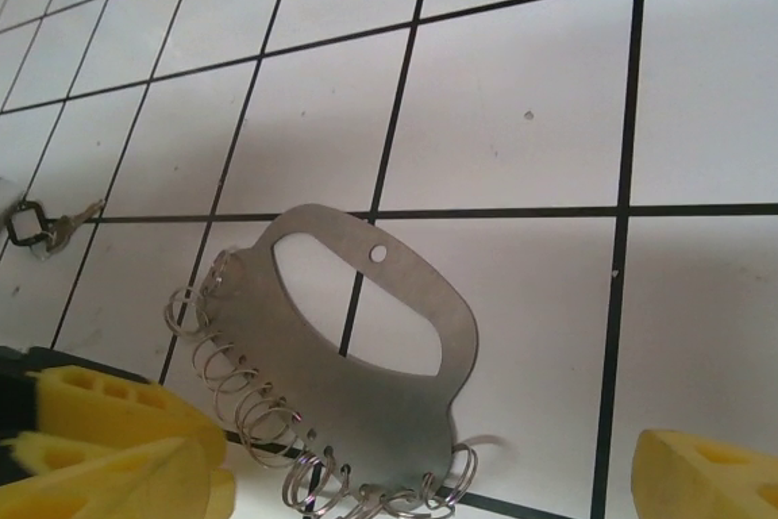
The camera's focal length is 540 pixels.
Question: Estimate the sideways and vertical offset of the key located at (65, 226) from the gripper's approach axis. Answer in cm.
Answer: Go 22.0 cm to the left and 5.5 cm down.

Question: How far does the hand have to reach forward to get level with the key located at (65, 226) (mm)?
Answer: Close to 245 mm.

